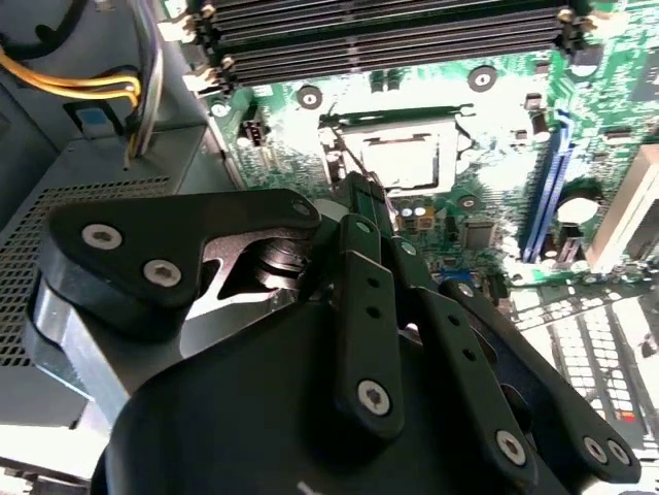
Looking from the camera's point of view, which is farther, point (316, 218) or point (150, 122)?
point (150, 122)

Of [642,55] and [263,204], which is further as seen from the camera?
[642,55]

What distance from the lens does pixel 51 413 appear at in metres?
0.12

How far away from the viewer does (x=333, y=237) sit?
4.93 inches

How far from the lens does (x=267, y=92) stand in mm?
185

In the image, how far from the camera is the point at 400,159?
0.20 metres

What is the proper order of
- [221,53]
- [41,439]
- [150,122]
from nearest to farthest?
[41,439] → [221,53] → [150,122]

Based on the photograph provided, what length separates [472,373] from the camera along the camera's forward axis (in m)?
0.08

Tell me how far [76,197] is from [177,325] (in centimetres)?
15.3

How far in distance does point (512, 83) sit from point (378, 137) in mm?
61

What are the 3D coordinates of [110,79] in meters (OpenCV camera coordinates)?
(-0.078, -0.059, 0.145)

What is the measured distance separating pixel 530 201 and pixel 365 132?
10.5cm

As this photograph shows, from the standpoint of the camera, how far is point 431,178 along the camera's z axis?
0.688 ft

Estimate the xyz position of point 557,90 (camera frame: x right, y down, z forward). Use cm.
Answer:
(9.7, -6.6, 17.2)

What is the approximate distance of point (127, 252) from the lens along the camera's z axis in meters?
0.08

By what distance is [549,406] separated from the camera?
92 mm

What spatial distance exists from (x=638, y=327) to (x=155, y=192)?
295 millimetres
